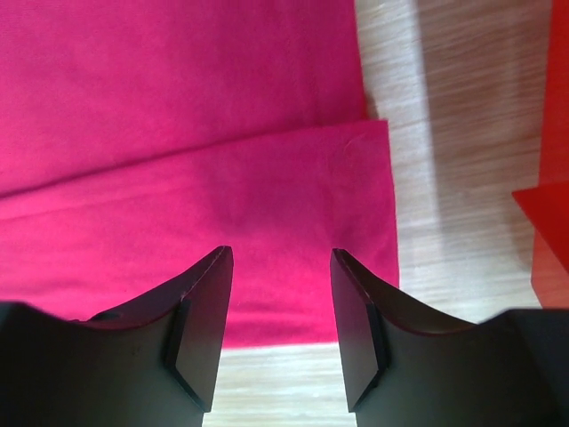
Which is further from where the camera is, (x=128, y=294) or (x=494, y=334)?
(x=128, y=294)

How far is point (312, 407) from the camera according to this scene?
0.834 ft

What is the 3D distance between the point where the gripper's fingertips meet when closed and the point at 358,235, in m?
0.04

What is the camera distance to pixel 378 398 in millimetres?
76

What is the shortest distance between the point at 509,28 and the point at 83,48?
0.470 ft

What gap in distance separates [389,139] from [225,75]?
65 millimetres

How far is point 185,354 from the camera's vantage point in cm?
8.1

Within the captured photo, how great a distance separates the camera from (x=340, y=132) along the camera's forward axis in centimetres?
13.0

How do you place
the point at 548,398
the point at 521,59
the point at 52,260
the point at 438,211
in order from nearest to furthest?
the point at 548,398 → the point at 521,59 → the point at 438,211 → the point at 52,260

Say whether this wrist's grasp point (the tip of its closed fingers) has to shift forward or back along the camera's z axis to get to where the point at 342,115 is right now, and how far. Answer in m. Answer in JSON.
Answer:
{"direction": "back", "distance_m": 0.023}

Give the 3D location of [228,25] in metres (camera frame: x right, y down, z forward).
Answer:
(-0.019, -0.062, 0.115)

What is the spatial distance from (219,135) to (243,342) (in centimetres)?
12.8

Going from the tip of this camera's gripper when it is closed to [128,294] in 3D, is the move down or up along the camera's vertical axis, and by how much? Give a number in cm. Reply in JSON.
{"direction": "down", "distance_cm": 3.0}

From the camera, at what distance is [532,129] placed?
121 millimetres

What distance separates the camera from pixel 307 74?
0.12 meters

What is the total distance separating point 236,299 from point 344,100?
11.9cm

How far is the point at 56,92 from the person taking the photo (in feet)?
0.45

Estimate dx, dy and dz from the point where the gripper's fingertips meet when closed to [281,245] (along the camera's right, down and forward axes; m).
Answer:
(0.001, -0.003, 0.016)

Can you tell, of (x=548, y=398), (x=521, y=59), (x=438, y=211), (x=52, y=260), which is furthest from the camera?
(x=52, y=260)

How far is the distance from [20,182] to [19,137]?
0.03 meters

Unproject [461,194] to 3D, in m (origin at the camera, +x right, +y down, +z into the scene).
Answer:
(0.071, -0.008, 0.139)

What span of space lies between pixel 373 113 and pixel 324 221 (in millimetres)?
52

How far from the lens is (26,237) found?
0.19 meters

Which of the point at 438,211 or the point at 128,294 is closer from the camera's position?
the point at 438,211

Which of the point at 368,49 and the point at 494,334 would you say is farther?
the point at 368,49

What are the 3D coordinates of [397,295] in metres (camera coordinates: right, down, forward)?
(0.030, 0.022, 0.092)

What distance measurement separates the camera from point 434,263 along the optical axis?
0.16 meters
